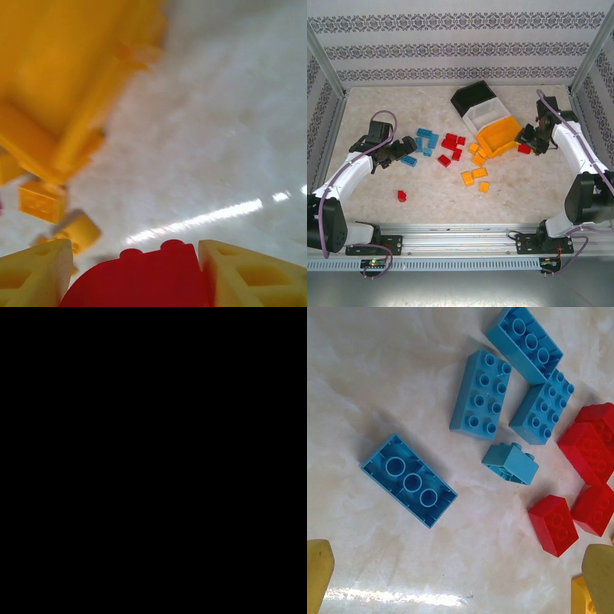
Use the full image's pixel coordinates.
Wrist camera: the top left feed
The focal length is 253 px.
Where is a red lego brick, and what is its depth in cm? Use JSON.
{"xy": [138, 279], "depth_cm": 8.1}
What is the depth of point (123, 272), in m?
0.085
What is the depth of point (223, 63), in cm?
18.4
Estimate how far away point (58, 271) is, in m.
0.077
